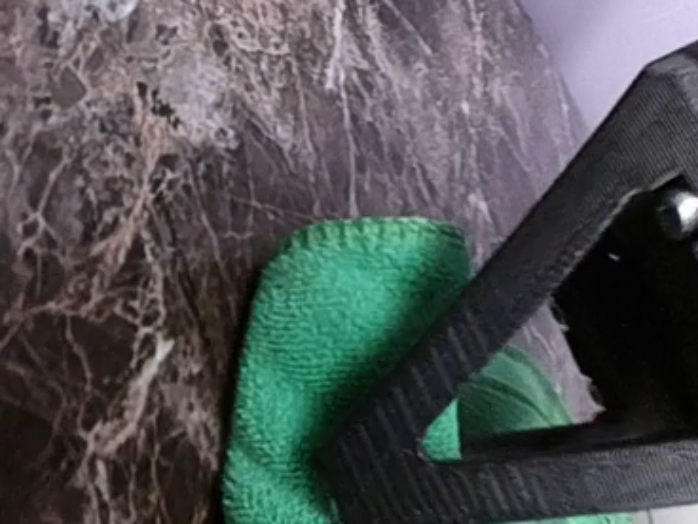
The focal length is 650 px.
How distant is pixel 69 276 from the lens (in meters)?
0.093

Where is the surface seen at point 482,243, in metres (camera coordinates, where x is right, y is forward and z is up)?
(0.050, 0.239, 0.007)

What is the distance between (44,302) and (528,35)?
15.31 inches

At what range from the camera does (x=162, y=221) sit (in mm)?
111

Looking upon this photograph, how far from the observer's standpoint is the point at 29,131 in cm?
9.1

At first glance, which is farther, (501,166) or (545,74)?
(545,74)

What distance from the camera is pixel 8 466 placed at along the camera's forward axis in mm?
77

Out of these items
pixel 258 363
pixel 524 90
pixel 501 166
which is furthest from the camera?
pixel 524 90

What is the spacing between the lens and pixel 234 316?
121 mm

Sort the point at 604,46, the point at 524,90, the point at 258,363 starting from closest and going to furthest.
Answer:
the point at 258,363
the point at 524,90
the point at 604,46

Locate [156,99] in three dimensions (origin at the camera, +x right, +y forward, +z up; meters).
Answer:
(-0.036, 0.116, 0.031)

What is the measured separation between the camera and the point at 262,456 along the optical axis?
0.342 ft

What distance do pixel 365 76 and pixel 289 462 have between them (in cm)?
12.3

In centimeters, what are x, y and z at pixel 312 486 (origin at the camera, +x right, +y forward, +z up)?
(-0.5, 10.2, -3.7)

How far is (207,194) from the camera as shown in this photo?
0.123m

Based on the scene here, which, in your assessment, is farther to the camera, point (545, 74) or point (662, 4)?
point (662, 4)

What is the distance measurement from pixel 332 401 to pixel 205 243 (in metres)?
0.038

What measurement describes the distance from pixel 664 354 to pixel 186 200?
9.6 cm

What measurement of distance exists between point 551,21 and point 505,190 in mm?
271

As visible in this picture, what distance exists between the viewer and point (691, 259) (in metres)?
0.089

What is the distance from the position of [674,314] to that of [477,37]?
0.783 feet

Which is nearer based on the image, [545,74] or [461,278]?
[461,278]

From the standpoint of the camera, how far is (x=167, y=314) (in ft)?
0.353
